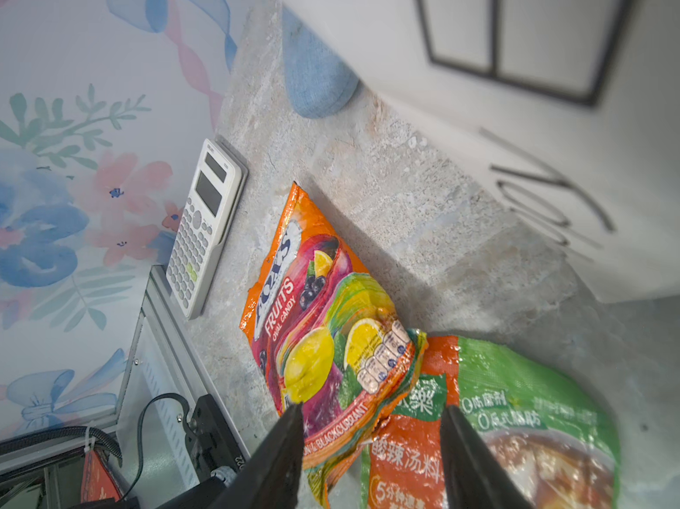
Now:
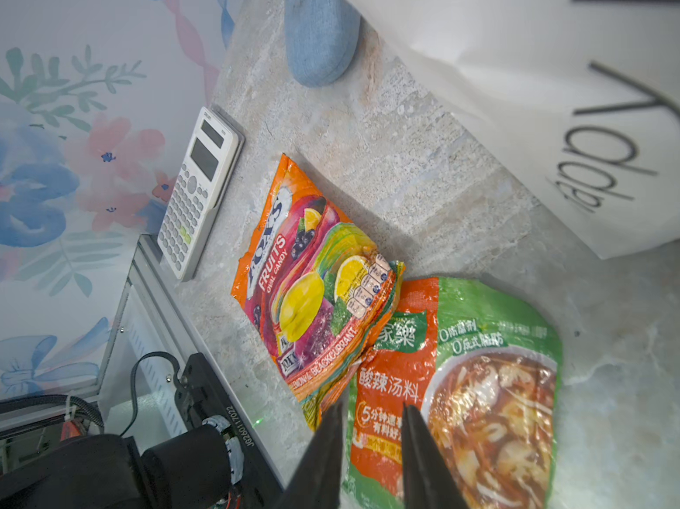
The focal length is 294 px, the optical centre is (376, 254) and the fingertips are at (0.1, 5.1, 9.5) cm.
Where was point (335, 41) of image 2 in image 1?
[336, 70]
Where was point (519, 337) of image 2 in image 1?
[561, 420]
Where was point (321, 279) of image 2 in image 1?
[332, 338]
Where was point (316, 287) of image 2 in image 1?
[326, 347]
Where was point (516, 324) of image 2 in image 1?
[557, 404]
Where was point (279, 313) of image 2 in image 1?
[284, 368]
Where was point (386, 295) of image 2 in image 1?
[403, 370]
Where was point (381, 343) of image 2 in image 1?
[395, 410]
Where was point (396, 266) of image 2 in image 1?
[416, 336]
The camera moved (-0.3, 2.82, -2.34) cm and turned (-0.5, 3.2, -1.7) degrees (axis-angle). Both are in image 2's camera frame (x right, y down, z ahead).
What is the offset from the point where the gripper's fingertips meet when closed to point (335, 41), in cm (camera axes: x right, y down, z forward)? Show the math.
Match in image 1: (336, 70)
Lens distortion: small, but non-square pixels can throw off triangulation
Estimated depth: about 20.0 cm
Right of the camera: about -2.8 cm
Down from the camera: about -13.6 cm
Offset = (right, down, depth) - fingertips = (-2.8, -13.6, 20.0) - (0.1, 5.1, 9.5) = (-2.9, -18.7, 10.5) cm
Would the fingertips close on that exact spot? no
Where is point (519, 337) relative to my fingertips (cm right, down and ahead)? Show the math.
Match in image 1: (561, 420)
Lens distortion: small
Corrected for the turn = (561, 420) rotated by (0.5, -3.2, 1.7) degrees = (533, 416)
Parallax in y = 416 - 337 = 79 px
Pixels from centre = 416 - 254 = 162 px
Depth = (focal length * move down - pixels from centre * move ahead) / parallax = (294 * 2.82 - 162 * (-2.34)) / 79 = (829.08 - (-379.08)) / 79 = 1208.16 / 79 = 15.3 cm
Right of the camera: about 7.5 cm
Down from the camera: about 4.0 cm
Offset = (right, down, depth) - fingertips = (7.5, 4.0, 15.3) - (0.1, 5.1, 9.5) = (7.4, -1.1, 5.8) cm
Would the fingertips close on that exact spot? no
